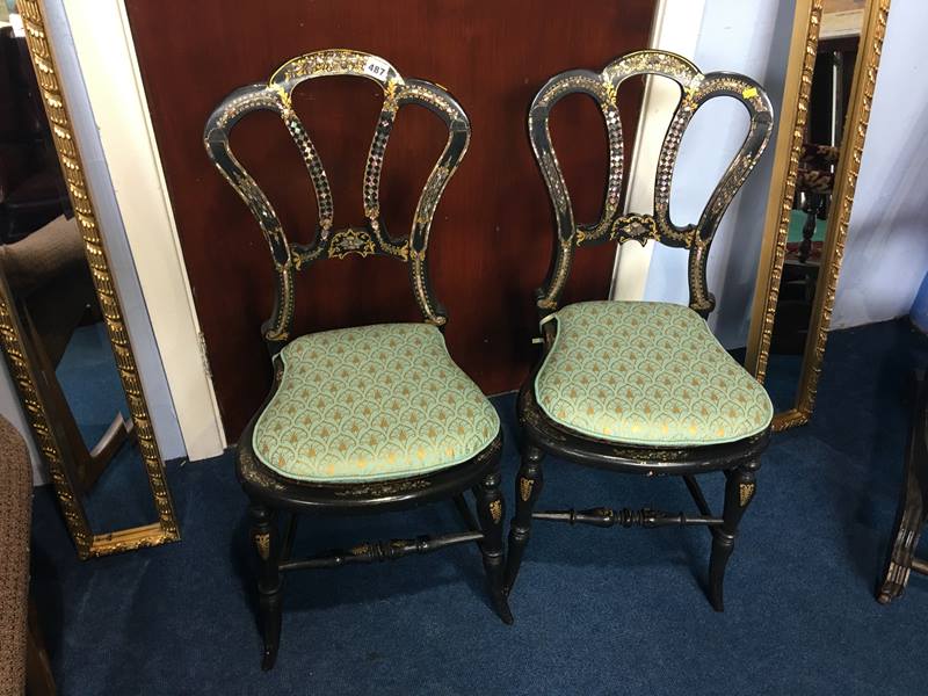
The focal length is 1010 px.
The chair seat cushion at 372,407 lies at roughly 5.2 feet from the camera.
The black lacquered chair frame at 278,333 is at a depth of 5.7 feet.
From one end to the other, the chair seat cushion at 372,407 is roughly 1.2 feet.
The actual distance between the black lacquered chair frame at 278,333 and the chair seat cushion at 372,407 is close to 0.9 feet.
